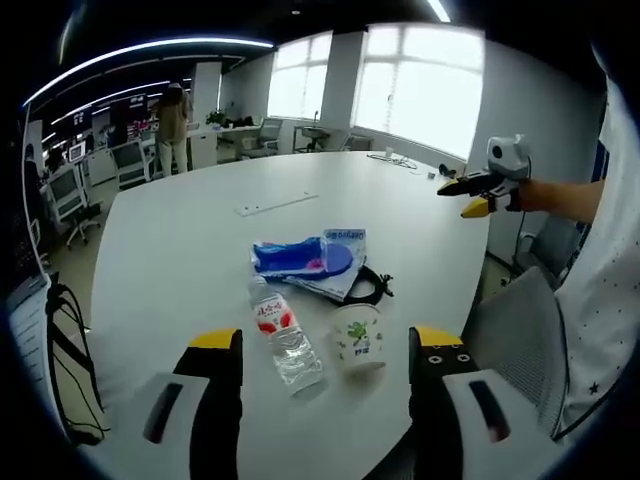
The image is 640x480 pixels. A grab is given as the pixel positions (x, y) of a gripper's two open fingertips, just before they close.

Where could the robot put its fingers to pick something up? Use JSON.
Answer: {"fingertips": [[252, 336], [298, 318]]}

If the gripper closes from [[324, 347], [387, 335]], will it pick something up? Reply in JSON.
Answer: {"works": true}

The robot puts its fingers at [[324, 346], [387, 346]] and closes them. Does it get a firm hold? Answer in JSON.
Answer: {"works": true}

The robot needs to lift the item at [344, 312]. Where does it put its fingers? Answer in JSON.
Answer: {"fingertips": [[325, 343], [386, 338]]}

